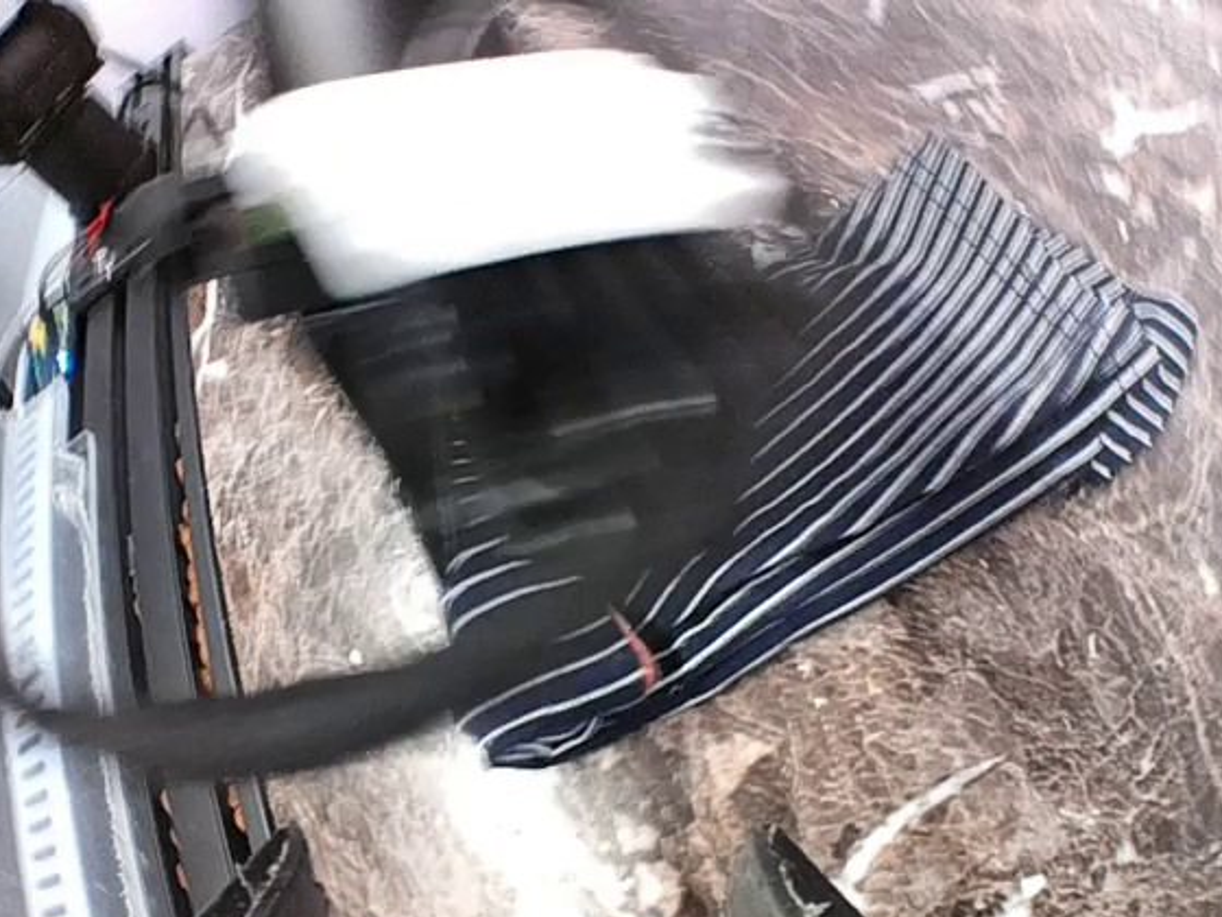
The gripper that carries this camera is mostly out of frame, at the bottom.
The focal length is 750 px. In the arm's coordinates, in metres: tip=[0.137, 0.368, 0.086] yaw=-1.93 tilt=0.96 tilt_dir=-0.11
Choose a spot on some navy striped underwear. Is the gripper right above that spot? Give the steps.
Navy striped underwear: at (980, 370)
Spot straight below the gripper: (636, 891)
Gap right in the image: about 0.107 m
Gap up in the image: about 0.117 m
Image right, in the arm's axes = (cos(yaw), sin(yaw)) = (cos(-1.93), sin(-1.93)) = (-0.352, -0.936)
Image up, in the arm's axes = (-sin(yaw), cos(yaw)) = (0.936, -0.352)
Move = gap right * image right + gap up * image up = 0.107 * (-0.352, -0.936) + 0.117 * (0.936, -0.352) = (0.072, -0.141) m
Goal = tip + move = (0.137, 0.368) + (0.072, -0.141) = (0.209, 0.227) m
Distance to move = sqrt(0.072^2 + (-0.141)^2) = 0.158 m
Lined up (within 0.02 m)? 0.158 >= 0.02, so no
